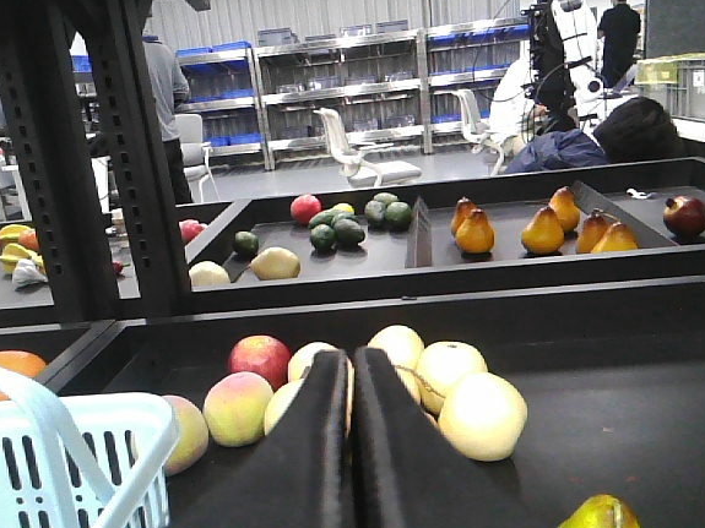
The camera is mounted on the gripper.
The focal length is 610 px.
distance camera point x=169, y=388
Around 80.3 centimetres

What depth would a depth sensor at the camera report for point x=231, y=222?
Around 140.5 centimetres

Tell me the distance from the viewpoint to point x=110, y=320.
Around 88.0 centimetres

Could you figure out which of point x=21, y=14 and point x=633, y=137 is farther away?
Point x=633, y=137

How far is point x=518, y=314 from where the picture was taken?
Around 80.9 centimetres

